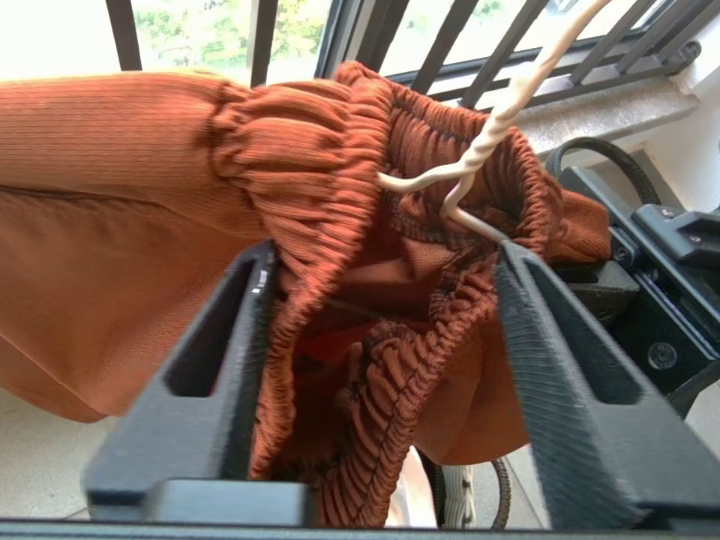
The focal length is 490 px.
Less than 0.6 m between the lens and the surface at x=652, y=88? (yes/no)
No
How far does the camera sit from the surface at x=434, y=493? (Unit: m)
0.556
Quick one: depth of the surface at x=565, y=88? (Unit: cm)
94.6
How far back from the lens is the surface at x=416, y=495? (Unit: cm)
53.3
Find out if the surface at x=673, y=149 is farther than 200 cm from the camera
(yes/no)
No
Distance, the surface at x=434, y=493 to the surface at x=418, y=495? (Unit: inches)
1.3
